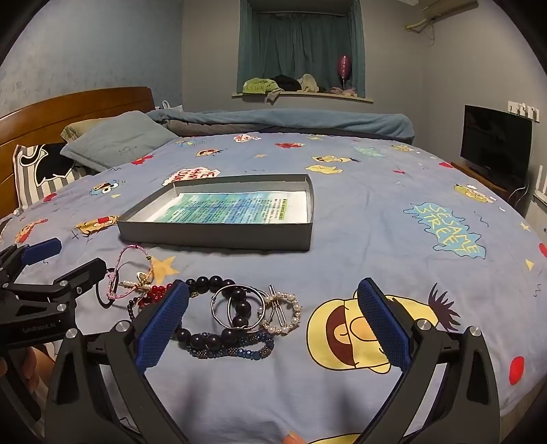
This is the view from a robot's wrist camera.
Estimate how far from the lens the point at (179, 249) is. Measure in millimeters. approx. 259mm
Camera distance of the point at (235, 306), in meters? approx. 0.190m
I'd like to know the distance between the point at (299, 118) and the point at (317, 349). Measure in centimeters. approx. 128.6cm
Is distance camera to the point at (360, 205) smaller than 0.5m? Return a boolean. true
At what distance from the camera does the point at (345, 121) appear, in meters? approx. 1.118m
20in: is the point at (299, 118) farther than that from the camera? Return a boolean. true
